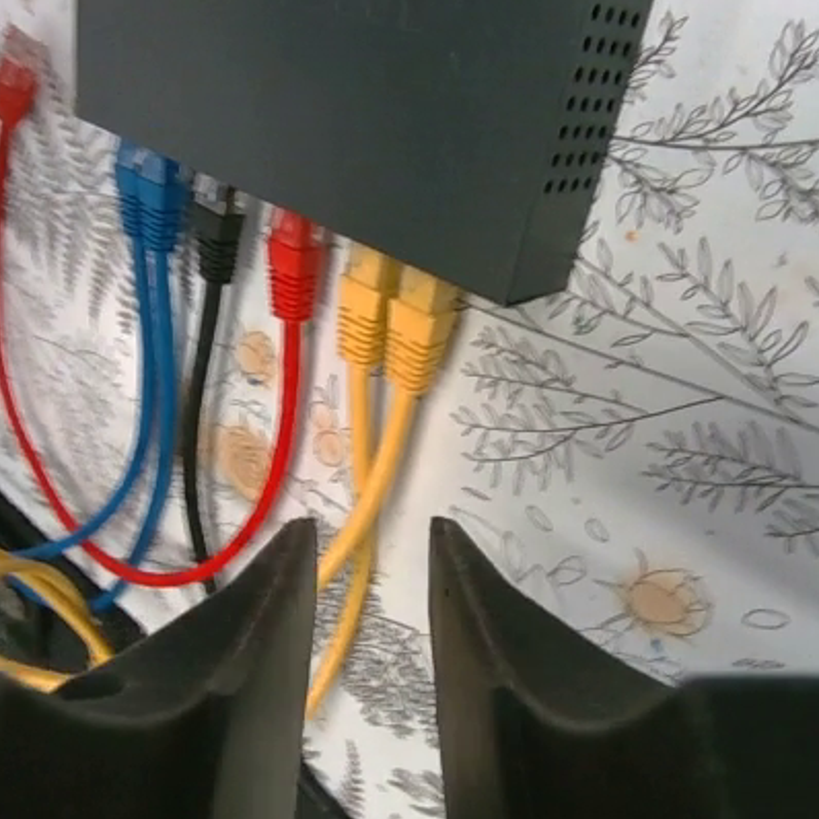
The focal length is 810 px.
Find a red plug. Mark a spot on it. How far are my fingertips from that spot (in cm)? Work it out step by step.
Where the fingertips would meet: pixel (371, 537), depth: about 14.9 cm
Red plug: pixel (23, 54), depth: about 29.5 cm
Ahead = object depth - fingertip depth = 29.5 - 14.9 = 14.6 cm
Right of the fingertips: about -13.0 cm
Down from the fingertips: about -15.9 cm
Straight-line distance = sqrt(ahead^2 + right^2 + down^2) = sqrt(14.6^2 + (-13.0)^2 + (-15.9)^2) = 25.2 cm
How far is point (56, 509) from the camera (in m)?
0.354
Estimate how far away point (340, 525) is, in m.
0.248
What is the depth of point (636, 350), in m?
0.169
